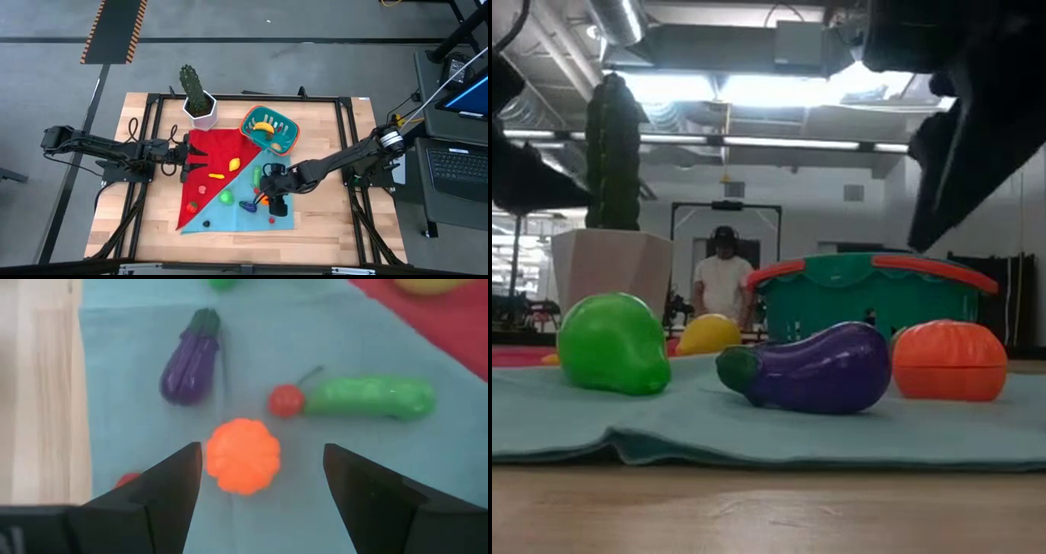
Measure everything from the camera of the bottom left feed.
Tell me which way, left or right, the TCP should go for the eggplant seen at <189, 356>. left
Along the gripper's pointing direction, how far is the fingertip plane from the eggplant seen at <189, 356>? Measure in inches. 3.0 inches
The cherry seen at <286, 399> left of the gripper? nope
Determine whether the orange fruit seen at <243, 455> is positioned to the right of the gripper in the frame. nope
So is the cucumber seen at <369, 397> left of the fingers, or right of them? right
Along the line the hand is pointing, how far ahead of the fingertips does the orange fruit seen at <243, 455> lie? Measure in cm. 4.0 centimeters
